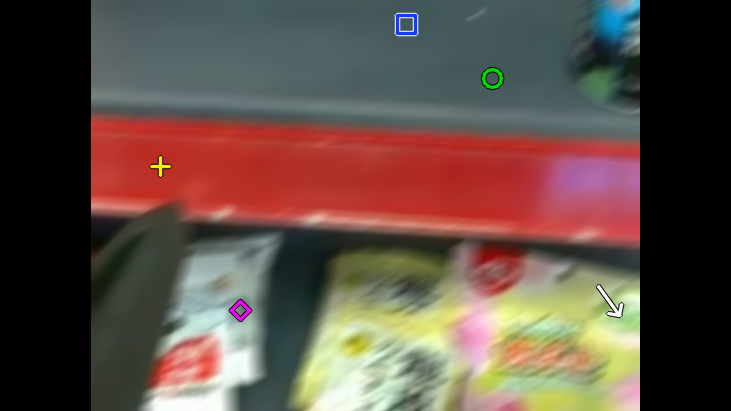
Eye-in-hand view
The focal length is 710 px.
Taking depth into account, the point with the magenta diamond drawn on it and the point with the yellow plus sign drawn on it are 42.6cm apart.
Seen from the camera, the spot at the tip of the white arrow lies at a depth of 49.4cm.
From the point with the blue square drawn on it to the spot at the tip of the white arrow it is 28.1cm.
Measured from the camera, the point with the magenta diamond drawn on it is 70.4cm away.
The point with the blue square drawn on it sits 33.3cm from the camera.
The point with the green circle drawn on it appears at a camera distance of 29.4cm.
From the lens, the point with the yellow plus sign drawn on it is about 29.8cm away.
